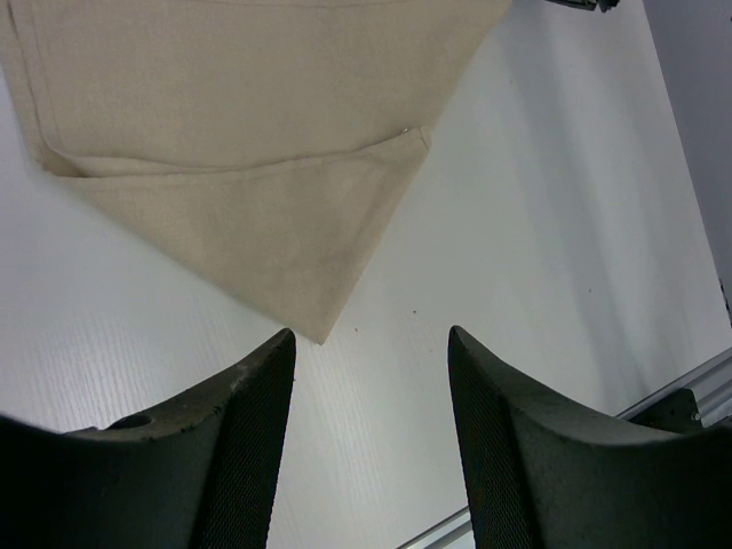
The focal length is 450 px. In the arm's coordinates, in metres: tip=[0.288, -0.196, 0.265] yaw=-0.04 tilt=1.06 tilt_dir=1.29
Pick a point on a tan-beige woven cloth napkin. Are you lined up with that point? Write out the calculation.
Tan-beige woven cloth napkin: at (249, 134)
Spot straight below the gripper: (253, 336)
Offset right in the image ≈ -0.010 m
Offset up in the image ≈ 0.177 m
Image right, in the arm's axes = (cos(yaw), sin(yaw)) = (cos(-0.04), sin(-0.04)) = (0.999, -0.040)
Image up, in the arm's axes = (-sin(yaw), cos(yaw)) = (0.040, 0.999)
Move = offset right * image right + offset up * image up = -0.010 * (0.999, -0.040) + 0.177 * (0.040, 0.999) = (-0.003, 0.177) m
Goal = tip + move = (0.288, -0.196) + (-0.003, 0.177) = (0.285, -0.019) m
Length of the move = sqrt((-0.003)^2 + 0.177^2) = 0.177 m
Lined up (within 0.02 m)? 0.177 >= 0.02, so no
